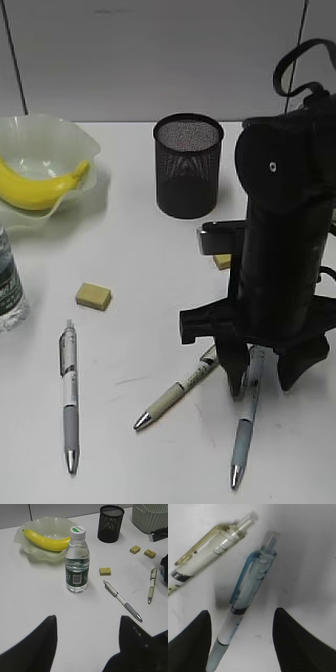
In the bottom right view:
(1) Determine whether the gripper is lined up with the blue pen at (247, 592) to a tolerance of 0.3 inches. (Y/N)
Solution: N
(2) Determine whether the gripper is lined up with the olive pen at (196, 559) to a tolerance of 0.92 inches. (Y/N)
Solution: N
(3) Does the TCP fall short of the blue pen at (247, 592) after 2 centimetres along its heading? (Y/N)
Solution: N
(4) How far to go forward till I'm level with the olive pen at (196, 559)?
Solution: About 0.4 inches
